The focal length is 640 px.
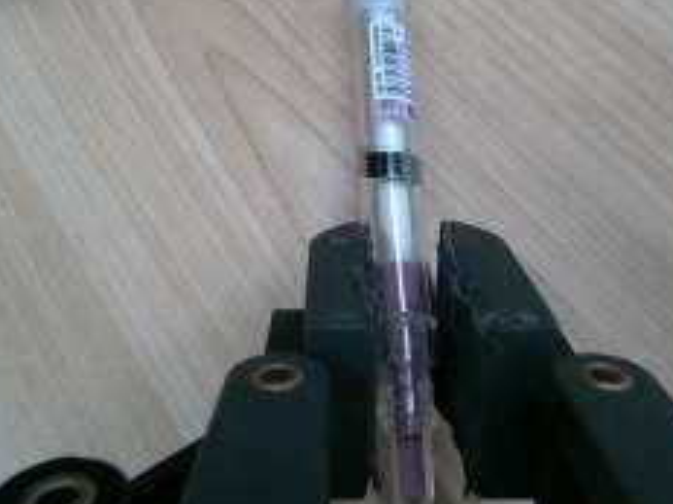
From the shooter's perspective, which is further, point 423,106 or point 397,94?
point 423,106

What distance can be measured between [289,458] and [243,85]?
0.319 feet

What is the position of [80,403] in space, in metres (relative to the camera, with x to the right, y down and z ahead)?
(-0.044, 0.026, 0.110)

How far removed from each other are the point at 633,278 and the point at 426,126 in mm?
50

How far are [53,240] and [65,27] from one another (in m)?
0.055

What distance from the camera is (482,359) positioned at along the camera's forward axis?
0.243 feet

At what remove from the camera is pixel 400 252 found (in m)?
0.093

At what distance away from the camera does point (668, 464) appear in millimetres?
56

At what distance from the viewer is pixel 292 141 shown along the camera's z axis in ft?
0.428

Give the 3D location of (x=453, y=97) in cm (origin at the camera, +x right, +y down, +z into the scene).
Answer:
(2.5, -3.3, 13.4)

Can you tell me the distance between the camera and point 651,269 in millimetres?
116

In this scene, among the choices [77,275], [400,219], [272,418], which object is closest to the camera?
[272,418]

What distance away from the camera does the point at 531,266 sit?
11.7 centimetres

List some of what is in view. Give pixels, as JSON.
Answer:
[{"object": "clear pen", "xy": [383, 50]}]

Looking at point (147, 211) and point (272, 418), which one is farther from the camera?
point (147, 211)

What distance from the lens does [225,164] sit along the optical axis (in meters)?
0.129

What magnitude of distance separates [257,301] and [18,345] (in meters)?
0.043

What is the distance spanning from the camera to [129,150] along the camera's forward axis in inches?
5.17
